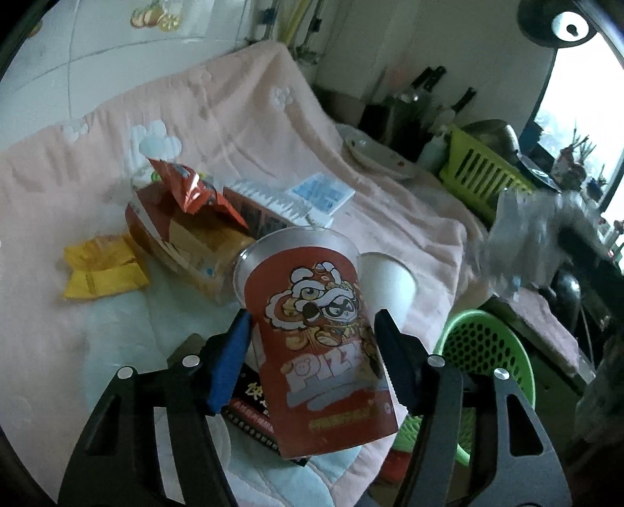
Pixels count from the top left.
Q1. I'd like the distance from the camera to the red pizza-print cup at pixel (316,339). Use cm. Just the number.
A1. 9.5

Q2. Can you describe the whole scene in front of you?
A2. A red cup with a cartoon character on it is between my gripper's two black fingers, above a pale pink and light blue quilted cloth. On the cloth behind it are a packaged food item, a yellow packet, a red wrapper, some small boxes and a white cup. To the right are green plastic baskets, dark-handled utensils and a bright window, with white tiles along the back wall.

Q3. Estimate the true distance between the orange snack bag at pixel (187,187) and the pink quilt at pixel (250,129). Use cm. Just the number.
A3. 29.5

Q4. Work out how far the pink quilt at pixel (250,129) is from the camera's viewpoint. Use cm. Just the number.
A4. 37.8

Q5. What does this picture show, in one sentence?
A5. It shows my black gripper around a red printed cup over a pink quilted cloth scattered with packets and boxes, in what looks like a kitchen.

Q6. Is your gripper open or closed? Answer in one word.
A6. Open

